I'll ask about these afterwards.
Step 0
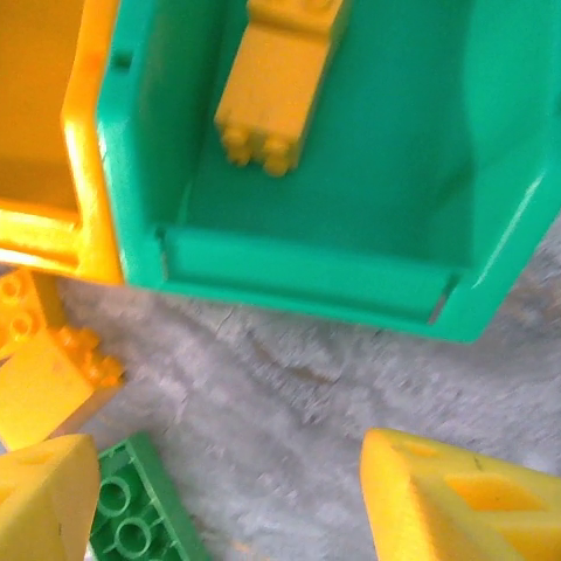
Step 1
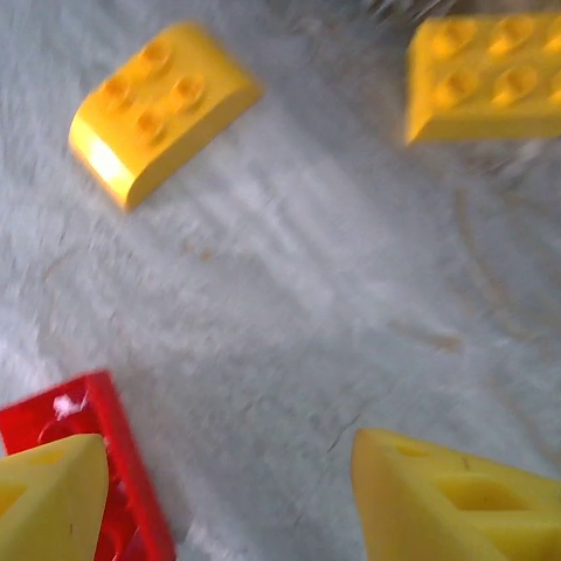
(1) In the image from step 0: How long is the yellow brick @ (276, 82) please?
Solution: Roughly 4.9 centimeters.
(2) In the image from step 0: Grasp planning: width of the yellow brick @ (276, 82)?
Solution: Roughly 3.2 centimeters.
